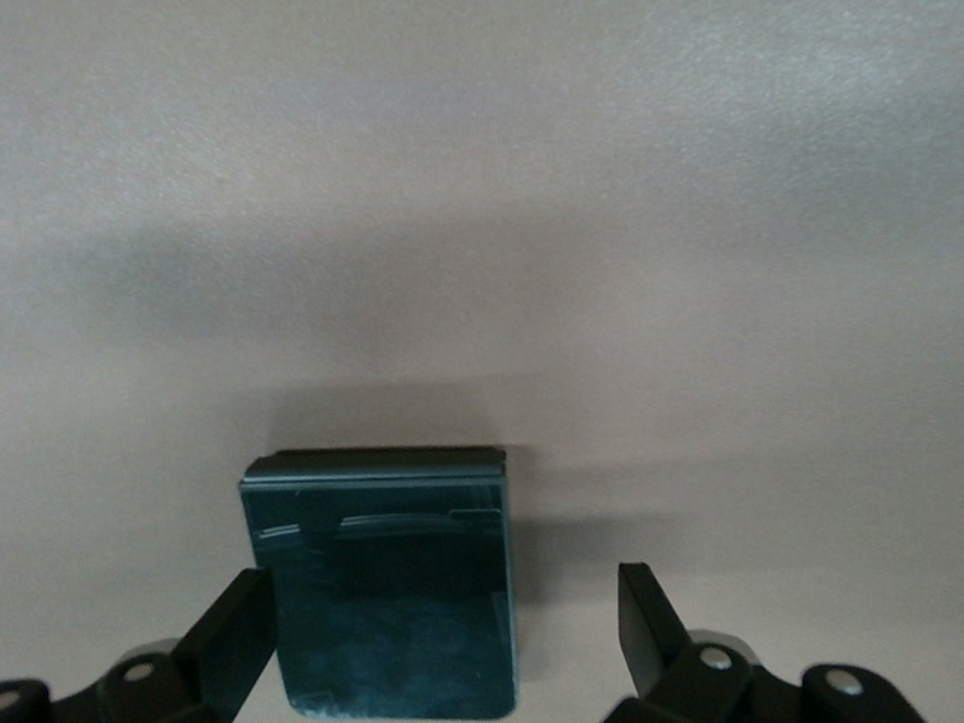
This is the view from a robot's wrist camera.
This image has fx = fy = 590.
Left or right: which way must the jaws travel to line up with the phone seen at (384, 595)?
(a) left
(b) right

a

